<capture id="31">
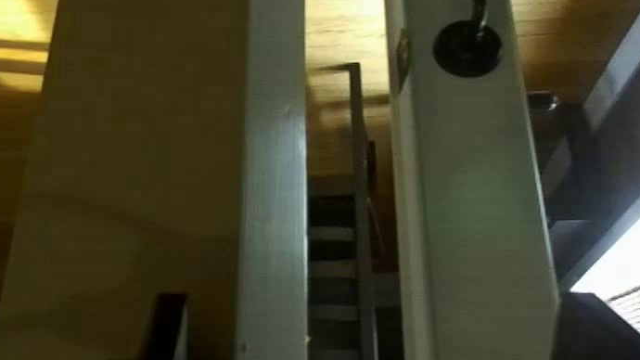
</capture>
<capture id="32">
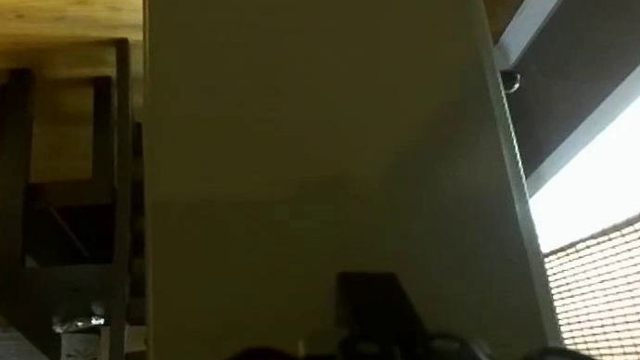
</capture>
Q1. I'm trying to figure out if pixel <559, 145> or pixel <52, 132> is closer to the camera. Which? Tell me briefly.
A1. Looks like pixel <559, 145>.

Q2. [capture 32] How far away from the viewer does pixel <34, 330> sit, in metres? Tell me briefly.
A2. The camera is 2.23m from pixel <34, 330>.

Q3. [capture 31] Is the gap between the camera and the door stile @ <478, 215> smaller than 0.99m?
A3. Yep

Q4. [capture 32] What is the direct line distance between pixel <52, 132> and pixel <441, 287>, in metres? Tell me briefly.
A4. About 2.22m.

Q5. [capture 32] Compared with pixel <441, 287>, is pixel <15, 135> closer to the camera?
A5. Nope

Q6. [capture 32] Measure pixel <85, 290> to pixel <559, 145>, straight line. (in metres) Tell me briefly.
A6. The distance is about 1.42m.

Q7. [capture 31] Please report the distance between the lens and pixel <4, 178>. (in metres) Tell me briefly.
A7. I'd say 2.60m.

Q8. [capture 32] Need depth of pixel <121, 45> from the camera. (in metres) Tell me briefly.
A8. Close to 1.80m.

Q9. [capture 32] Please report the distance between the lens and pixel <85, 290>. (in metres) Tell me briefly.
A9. About 2.03m.

